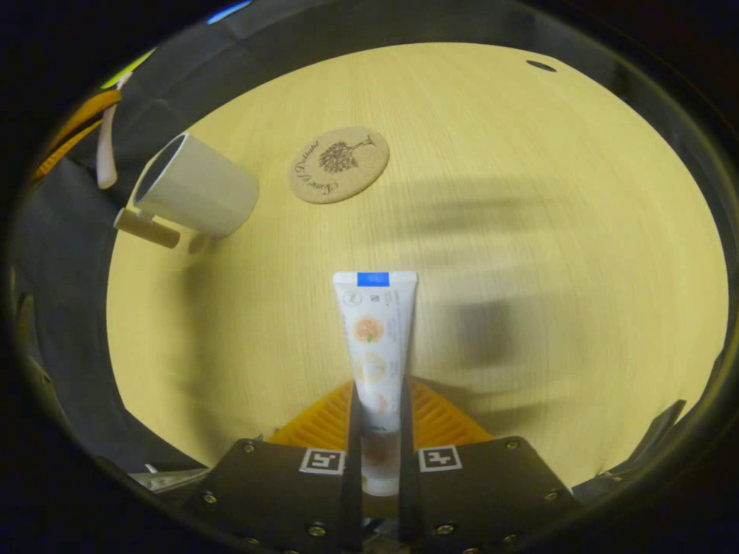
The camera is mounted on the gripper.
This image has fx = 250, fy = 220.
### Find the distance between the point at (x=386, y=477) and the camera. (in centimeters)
10.4 centimeters

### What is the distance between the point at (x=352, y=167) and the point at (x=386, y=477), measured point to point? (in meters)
0.231 meters

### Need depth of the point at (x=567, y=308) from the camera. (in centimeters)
11.0 centimeters

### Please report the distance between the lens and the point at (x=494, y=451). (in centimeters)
5.9 centimeters

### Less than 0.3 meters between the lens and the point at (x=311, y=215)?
Yes

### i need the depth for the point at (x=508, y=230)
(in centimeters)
13.1 centimeters

